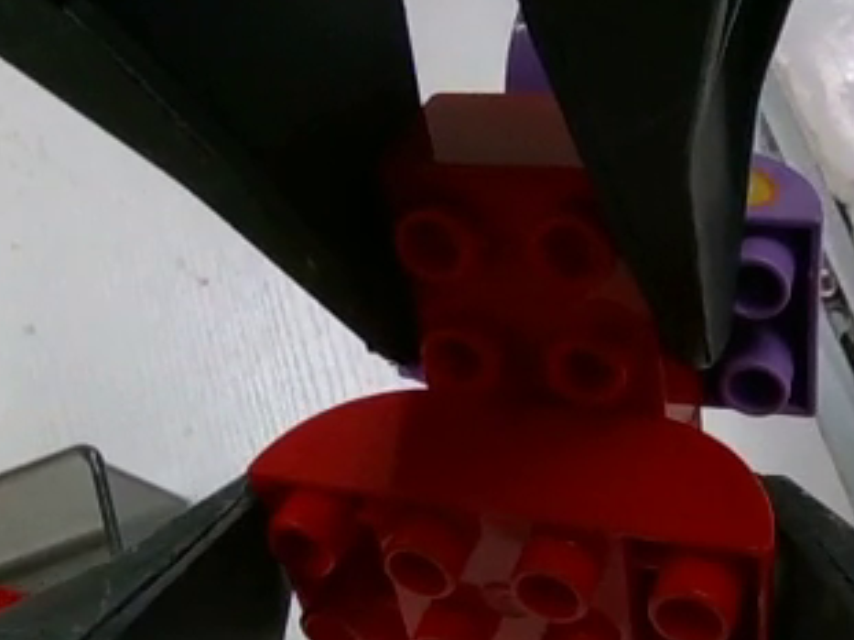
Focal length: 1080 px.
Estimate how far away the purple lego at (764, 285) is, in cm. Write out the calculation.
Actual span ≈ 3.2 cm
Edge pixels: (759, 413), (770, 161)
Span in the image = sqrt((770 - 759)^2 + (413 - 161)^2) = 252 px
Distance = focal length * actual span / span in the image = 1080 * 3.2 / 252 = 13.7 cm
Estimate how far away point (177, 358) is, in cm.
36.0
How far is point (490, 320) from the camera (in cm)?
12.5
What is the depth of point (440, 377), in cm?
13.1
